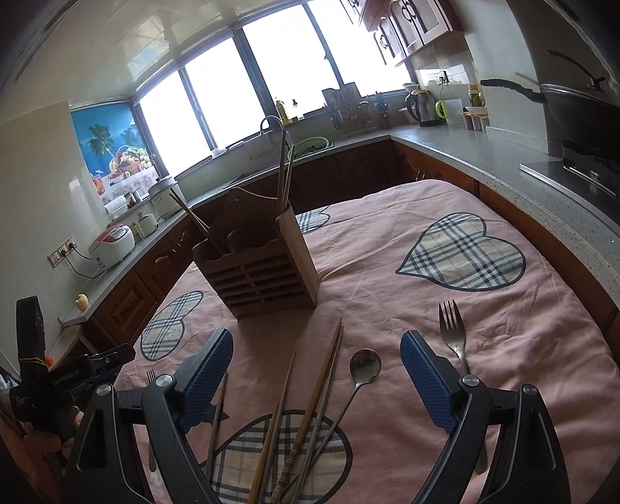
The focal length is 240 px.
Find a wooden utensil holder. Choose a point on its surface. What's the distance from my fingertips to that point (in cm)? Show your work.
Where the fingertips would meet: pixel (316, 331), depth ≈ 12.9 cm
Wooden utensil holder: pixel (267, 271), depth ≈ 31.6 cm
Ahead = object depth - fingertip depth = 31.6 - 12.9 = 18.7 cm
Right of the fingertips ≈ -6.4 cm
Down from the fingertips ≈ -2.8 cm
Total distance = sqrt(ahead^2 + right^2 + down^2) = sqrt(18.7^2 + (-6.4)^2 + (-2.8)^2) = 20.0 cm
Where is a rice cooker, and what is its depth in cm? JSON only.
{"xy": [111, 247], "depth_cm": 99.1}
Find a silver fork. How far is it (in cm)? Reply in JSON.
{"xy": [450, 322], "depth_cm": 23.2}
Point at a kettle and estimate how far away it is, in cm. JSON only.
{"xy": [421, 102], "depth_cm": 112.3}
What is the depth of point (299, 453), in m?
0.174
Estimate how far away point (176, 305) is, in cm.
49.1
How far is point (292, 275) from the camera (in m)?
0.316
